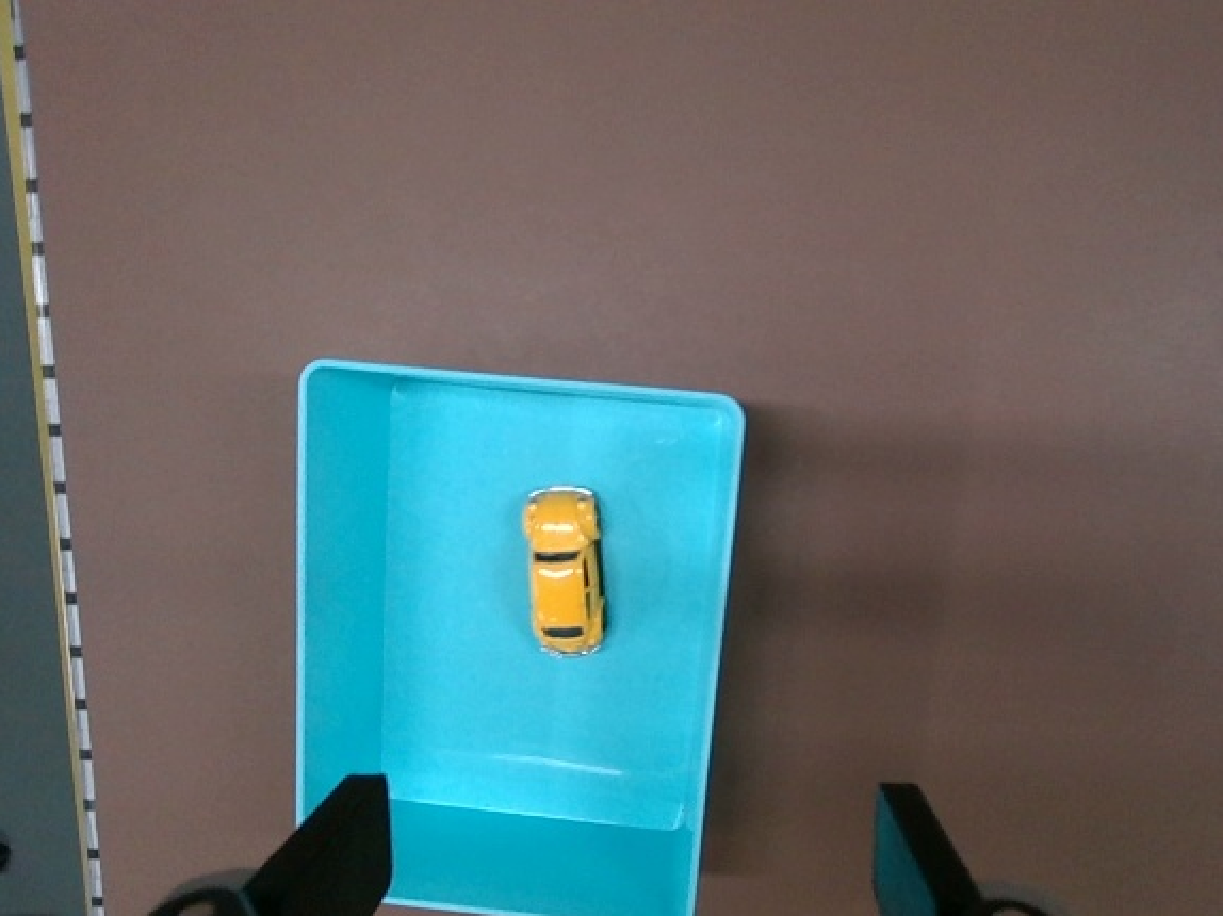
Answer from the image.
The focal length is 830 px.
Q1. Which way does the teal bin located at [548, 776] have to go in the picture to reach the yellow beetle car? Up or down?
A1. up

Q2. In terms of width, is the yellow beetle car larger than 2 cm?
A2. yes

